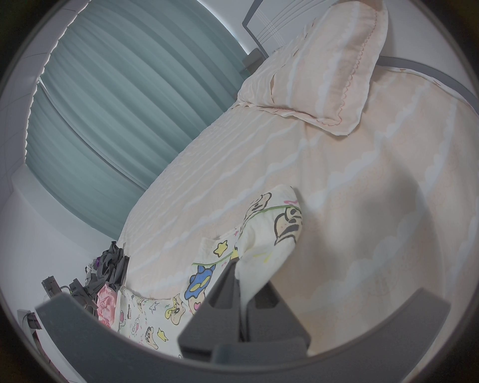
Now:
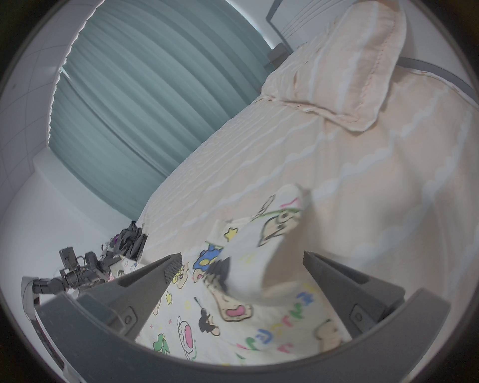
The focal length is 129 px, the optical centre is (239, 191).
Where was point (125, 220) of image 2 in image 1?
[106, 238]
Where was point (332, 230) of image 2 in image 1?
[326, 248]
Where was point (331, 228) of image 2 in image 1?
[325, 246]
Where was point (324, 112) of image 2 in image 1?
[304, 116]
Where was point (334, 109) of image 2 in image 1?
[315, 113]
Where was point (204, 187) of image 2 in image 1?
[183, 203]
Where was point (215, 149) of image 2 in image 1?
[193, 160]
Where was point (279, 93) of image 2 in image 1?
[256, 99]
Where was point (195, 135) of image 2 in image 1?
[172, 145]
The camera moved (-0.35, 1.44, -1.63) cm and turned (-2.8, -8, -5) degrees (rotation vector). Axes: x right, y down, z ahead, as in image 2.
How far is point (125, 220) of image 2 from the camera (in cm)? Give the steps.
In image 1: (106, 238)
Lens distortion: too large to triangulate
Depth by eye ≈ 183.7 cm
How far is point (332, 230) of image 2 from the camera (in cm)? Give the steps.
In image 1: (326, 248)
Lens distortion: too large to triangulate
Depth by eye ≈ 9.5 cm
